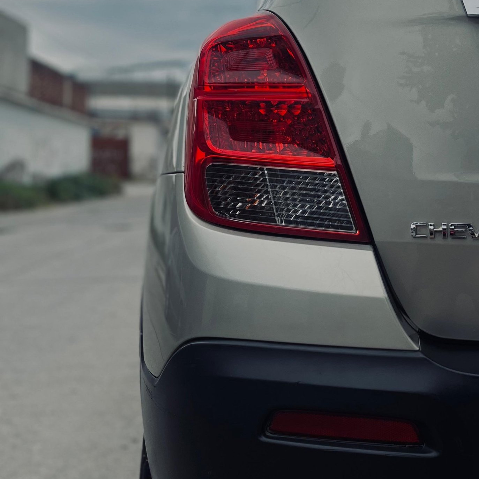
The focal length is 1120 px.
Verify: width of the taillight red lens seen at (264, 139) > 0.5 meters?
Nope.
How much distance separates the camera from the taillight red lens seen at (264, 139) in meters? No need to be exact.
Depth: 1.6 meters.
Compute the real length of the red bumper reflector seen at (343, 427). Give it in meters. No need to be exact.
It measures roughly 0.2 meters.
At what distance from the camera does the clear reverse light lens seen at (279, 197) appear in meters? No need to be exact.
I'd say 1.6 meters.
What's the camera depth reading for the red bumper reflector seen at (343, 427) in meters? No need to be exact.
That's 1.5 meters.
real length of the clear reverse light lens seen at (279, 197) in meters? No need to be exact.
Around 0.2 meters, longest side.
